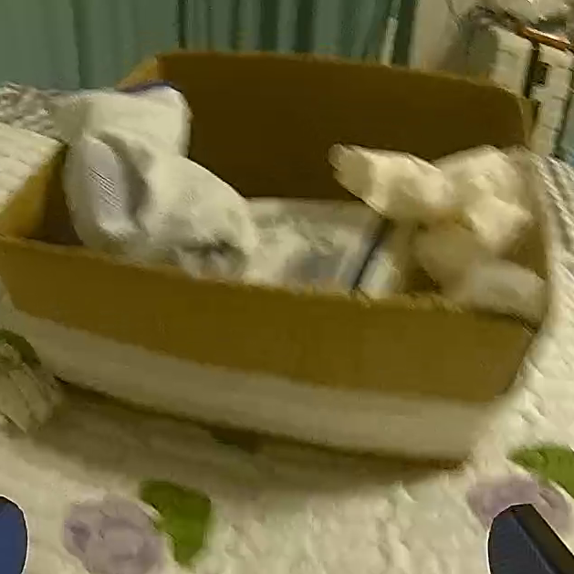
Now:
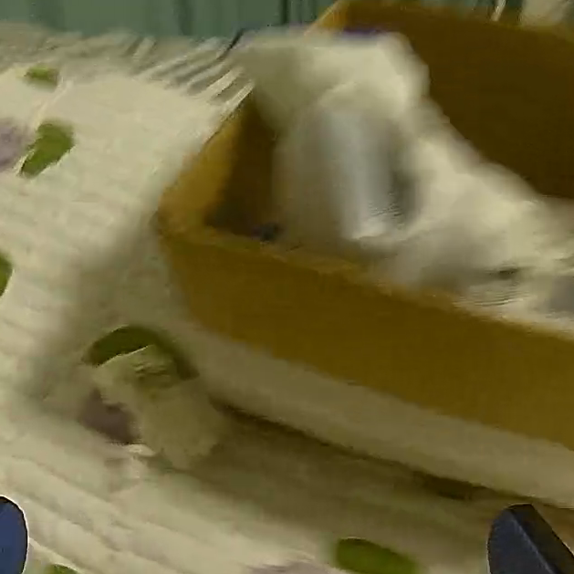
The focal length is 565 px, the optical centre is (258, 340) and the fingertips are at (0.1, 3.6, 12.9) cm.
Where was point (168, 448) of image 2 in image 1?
[15, 417]
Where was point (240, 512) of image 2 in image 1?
[69, 463]
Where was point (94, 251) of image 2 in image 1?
out of view
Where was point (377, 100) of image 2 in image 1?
[136, 133]
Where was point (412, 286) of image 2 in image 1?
[152, 263]
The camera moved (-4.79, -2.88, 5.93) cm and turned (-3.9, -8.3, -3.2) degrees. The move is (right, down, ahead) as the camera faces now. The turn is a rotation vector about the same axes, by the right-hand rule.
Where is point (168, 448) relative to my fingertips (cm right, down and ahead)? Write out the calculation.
Match in image 1: (15, 417)
Lens distortion: large, but it mostly cancels out here
Without the rotation = (15, 417) rotated by (3.9, 8.3, 3.2) degrees = (105, 365)
Disparity in y = 365 - 448 = -83 px
Pixels from centre = 365 - 340 = 25 px
Depth = (focal length · move down - pixels from centre · move ahead) / disparity = (565 · (-2.88) - 25 · 5.93) / (-83) = (-1627.2 - 148.25) / (-83) = -1775.45 / (-83) = 21.4 cm
Right of the camera = (x - centre x) · depth / focal length = (168 - 258) · 21.4 / 565 = -3.4 cm
Down from the camera = (y - centre y) · depth / focal length = (448 - 340) · 21.4 / 565 = 4.1 cm
From the fingertips = (right, down, depth) - fingertips = (-3.4, 4.1, 21.4) - (0.1, 3.6, 12.9) = (-3.5, 0.5, 8.5) cm
Would the fingertips close on that exact spot? no
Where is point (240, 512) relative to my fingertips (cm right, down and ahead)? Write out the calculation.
Match in image 1: (69, 463)
Lens distortion: large, but it mostly cancels out here
Without the rotation = (69, 463) rotated by (3.9, 8.3, 3.2) degrees = (153, 411)
Disparity in y = 411 - 512 = -101 px
Pixels from centre = 411 - 340 = 71 px
Depth = (focal length · move down - pixels from centre · move ahead) / disparity = (565 · (-2.88) - 71 · 5.93) / (-101) = (-1627.2 - 421.03) / (-101) = -2048.23 / (-101) = 20.3 cm
Right of the camera ≈ -0.7 cm
Down from the camera ≈ 6.4 cm
From the fingertips = (right, down, depth) - fingertips = (-0.7, 6.4, 20.3) - (0.1, 3.6, 12.9) = (-0.8, 2.8, 7.4) cm
Would the fingertips close on that exact spot? no
